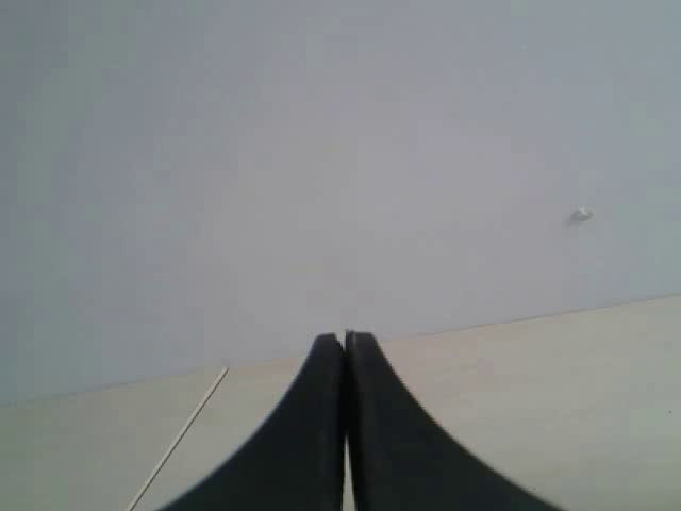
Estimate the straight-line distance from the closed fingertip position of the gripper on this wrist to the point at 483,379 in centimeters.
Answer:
50.7

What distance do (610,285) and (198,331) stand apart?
1.786 ft

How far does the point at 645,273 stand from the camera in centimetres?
63.6

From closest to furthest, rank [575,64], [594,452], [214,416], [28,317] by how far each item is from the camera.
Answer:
1. [594,452]
2. [575,64]
3. [214,416]
4. [28,317]

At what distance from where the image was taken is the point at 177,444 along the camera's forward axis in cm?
61.7

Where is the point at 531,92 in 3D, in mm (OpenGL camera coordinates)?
(209, 152, -572)

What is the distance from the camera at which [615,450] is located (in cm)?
43.8

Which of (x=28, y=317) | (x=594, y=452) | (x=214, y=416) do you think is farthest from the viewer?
(x=28, y=317)

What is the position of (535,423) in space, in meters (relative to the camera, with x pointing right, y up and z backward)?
(0.184, -0.179, -0.495)

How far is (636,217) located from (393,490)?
0.65 metres

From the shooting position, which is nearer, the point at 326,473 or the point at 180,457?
the point at 326,473

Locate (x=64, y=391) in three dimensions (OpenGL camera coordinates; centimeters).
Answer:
(-42.1, -24.4, -81.2)

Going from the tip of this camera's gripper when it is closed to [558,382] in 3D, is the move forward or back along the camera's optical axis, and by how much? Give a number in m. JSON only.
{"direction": "forward", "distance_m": 0.426}

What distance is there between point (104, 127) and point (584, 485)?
2.033 feet

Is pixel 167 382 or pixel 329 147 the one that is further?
pixel 167 382

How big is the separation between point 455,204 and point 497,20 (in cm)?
20.5

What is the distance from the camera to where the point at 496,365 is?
1.978ft

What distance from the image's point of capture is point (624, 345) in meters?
0.58

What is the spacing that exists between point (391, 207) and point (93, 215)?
388 mm

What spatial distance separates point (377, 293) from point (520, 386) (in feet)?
0.69

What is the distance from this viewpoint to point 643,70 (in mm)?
552

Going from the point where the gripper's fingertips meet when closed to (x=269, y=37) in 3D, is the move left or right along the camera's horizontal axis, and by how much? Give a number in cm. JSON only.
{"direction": "left", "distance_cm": 7.8}

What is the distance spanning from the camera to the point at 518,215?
62.6 centimetres

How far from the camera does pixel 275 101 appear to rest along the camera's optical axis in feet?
1.99

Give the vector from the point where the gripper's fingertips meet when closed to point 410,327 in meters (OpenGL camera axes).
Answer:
(0.094, -0.096, -0.581)

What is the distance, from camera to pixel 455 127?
59.5cm
